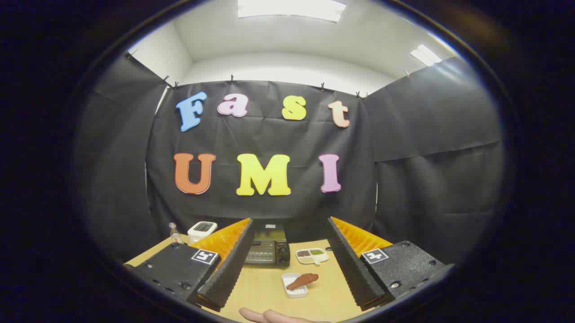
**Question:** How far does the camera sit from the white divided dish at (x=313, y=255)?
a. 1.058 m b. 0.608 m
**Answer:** b. 0.608 m

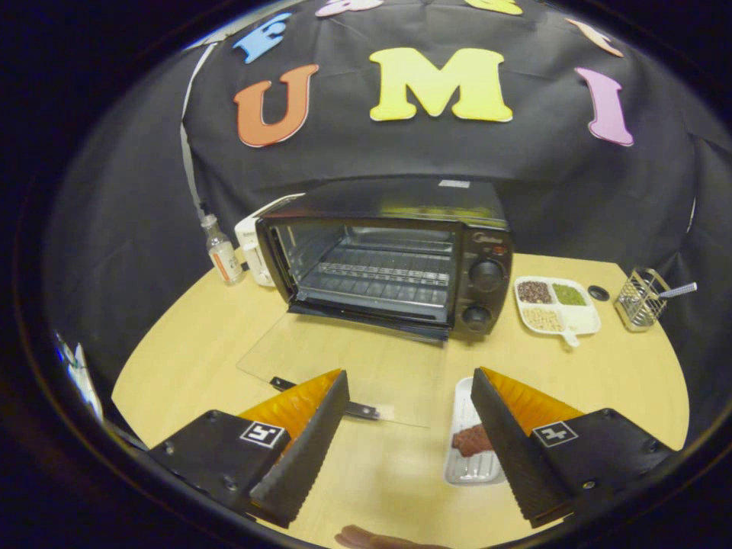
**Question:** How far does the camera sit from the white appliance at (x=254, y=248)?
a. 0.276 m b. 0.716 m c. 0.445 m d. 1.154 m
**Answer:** c. 0.445 m

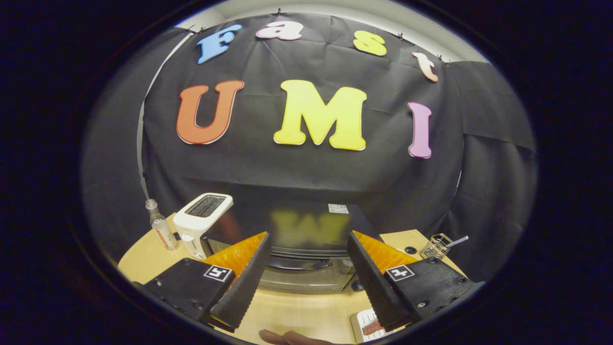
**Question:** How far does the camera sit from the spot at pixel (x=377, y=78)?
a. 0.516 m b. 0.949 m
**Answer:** a. 0.516 m

